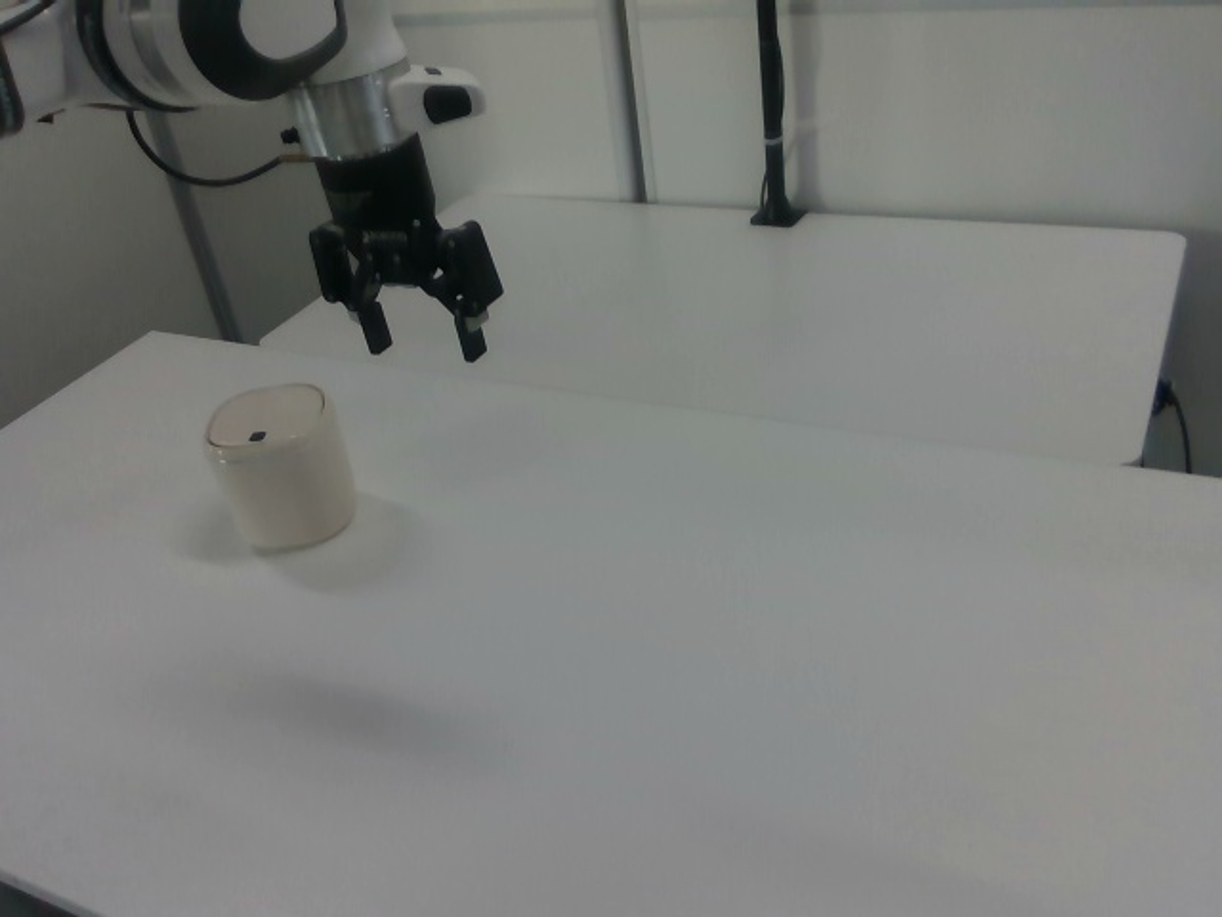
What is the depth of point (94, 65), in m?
0.70
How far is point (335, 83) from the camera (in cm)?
74.6
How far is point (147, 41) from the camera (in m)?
0.67
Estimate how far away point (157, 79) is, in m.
0.69
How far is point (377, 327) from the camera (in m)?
0.91
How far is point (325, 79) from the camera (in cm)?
74.5
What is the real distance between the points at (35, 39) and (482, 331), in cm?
33.7
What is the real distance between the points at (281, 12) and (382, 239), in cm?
19.5
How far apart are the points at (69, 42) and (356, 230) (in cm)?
20.6
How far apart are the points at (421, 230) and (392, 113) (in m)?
0.08
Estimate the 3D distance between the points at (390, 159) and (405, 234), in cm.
5.7
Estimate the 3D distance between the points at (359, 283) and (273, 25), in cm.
22.8
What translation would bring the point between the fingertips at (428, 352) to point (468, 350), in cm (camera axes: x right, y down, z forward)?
3.5, 0.2, -3.7
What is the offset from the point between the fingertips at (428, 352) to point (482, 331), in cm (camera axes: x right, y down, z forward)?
4.5, -1.2, -3.7
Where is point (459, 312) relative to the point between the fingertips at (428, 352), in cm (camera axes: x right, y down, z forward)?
3.1, -2.4, -5.6
